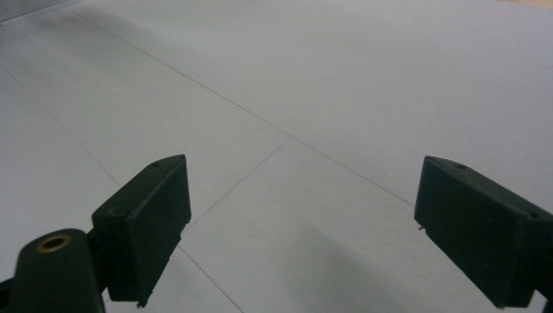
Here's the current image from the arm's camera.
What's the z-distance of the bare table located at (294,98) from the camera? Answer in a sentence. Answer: From the lens, the bare table located at (294,98) is about 8.3 in away.
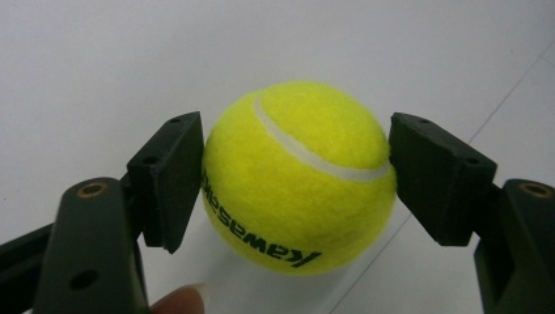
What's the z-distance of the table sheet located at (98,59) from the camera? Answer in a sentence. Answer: From the lens, the table sheet located at (98,59) is about 6.6 in away.
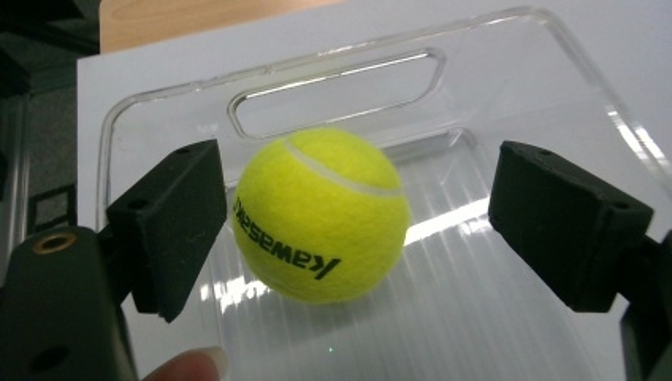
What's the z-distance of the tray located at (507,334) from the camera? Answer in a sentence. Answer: From the lens, the tray located at (507,334) is about 5.9 in away.
